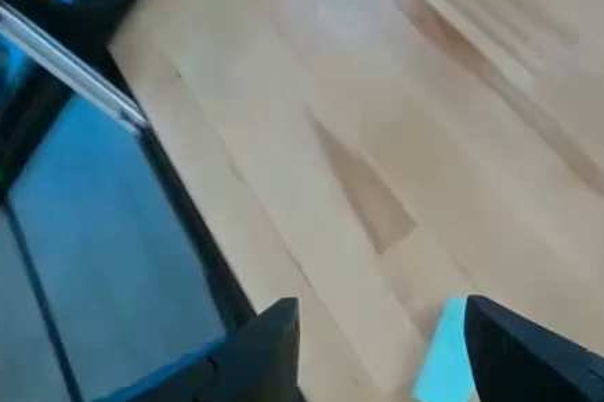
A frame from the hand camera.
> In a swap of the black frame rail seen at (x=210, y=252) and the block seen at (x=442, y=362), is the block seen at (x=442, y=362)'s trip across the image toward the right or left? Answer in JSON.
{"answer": "left"}
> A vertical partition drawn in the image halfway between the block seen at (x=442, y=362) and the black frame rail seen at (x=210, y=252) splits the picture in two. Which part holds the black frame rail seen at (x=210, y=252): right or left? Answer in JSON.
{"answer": "left"}
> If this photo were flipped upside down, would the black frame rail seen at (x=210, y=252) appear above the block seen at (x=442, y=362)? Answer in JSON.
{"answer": "no"}
